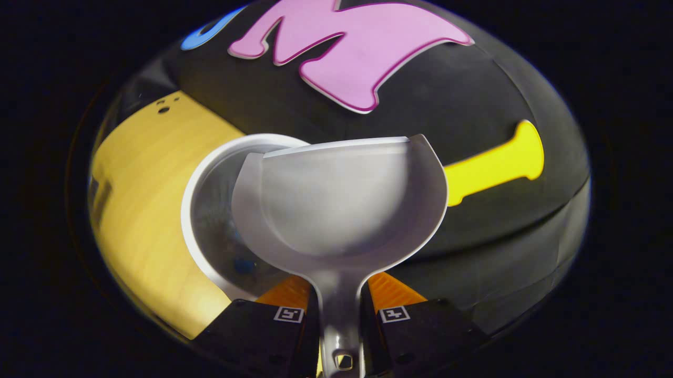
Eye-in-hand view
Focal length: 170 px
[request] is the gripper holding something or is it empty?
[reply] holding something
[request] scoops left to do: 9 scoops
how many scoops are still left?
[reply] there are 9 scoops left to do.
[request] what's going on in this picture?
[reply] a gripper with orange fingers is holding a grey dustpan by its handle, over a round white-rimmed container and a black surface with a big pink letter on it.
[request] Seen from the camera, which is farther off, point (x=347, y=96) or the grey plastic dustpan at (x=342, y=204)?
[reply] point (x=347, y=96)
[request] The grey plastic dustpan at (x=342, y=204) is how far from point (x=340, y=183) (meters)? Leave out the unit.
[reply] 0.025
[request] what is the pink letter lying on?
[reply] the pink letter is on a black surface.
